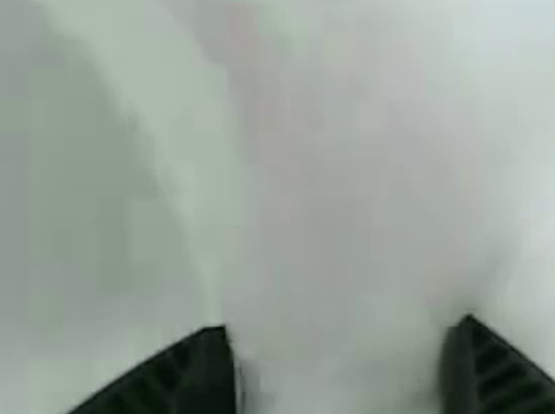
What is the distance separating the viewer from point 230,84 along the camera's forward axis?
127 mm

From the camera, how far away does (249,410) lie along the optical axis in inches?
5.34

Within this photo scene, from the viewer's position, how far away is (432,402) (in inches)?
5.25

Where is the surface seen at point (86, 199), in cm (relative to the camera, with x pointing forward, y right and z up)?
(13.5, -2.8, 0.1)

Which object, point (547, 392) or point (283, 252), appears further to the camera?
point (283, 252)

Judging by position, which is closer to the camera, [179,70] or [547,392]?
[547,392]

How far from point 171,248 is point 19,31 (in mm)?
38

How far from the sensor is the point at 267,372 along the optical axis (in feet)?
0.439

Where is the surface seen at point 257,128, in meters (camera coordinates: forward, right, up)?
(0.128, -0.003, 0.011)

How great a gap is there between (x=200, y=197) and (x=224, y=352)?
23 millimetres

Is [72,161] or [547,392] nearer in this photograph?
[547,392]

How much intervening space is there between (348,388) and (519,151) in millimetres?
42

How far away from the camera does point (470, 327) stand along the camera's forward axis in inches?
4.78

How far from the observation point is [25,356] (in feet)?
0.473

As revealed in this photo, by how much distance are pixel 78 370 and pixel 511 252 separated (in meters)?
0.069

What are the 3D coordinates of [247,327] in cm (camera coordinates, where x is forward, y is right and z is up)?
(13.2, -0.4, -1.7)

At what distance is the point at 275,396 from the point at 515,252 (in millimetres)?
40

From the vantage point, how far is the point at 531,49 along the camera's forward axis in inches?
4.82

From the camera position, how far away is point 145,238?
13.6 cm

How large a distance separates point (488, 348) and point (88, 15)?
2.76 inches

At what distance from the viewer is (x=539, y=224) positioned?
0.124 meters
